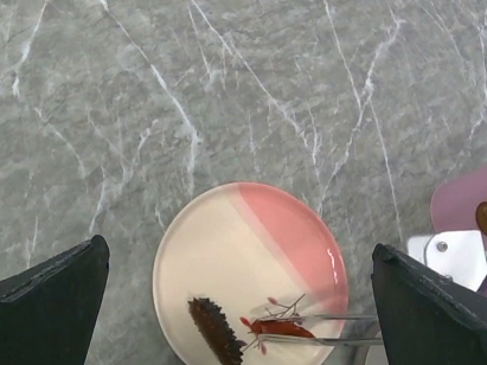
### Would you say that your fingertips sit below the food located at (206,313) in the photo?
no

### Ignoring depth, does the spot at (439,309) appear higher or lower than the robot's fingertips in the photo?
lower

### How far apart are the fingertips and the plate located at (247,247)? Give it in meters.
0.333 m

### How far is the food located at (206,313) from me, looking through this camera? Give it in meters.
0.424 m

